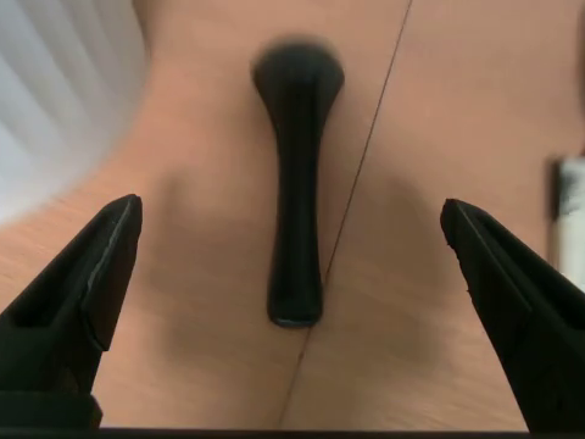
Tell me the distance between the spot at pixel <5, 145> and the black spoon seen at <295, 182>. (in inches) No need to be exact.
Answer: approximately 4 inches
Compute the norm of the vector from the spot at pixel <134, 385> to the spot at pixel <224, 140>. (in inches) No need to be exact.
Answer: approximately 5 inches
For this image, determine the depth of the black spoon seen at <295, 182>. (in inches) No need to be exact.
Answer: approximately 7 inches
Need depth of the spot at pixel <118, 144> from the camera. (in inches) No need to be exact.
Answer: approximately 8 inches
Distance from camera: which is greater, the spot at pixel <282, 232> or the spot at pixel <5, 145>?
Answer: the spot at pixel <282, 232>
